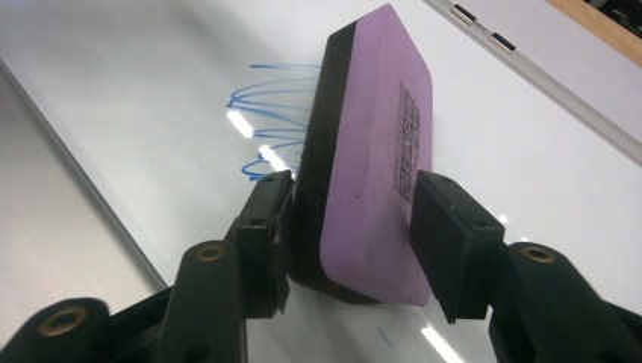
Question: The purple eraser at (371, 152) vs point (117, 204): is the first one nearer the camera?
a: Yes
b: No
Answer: a

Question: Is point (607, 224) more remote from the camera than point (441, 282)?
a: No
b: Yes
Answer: b

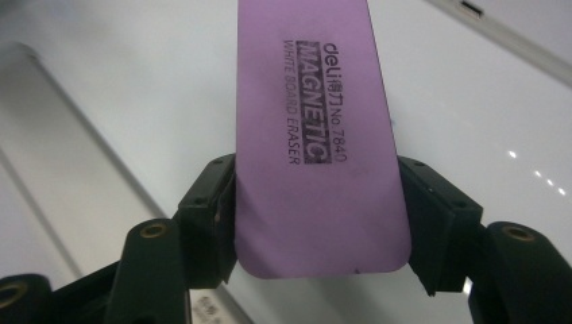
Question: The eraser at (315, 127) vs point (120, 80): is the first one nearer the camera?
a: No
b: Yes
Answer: b

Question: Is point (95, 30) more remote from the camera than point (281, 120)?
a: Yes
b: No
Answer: a

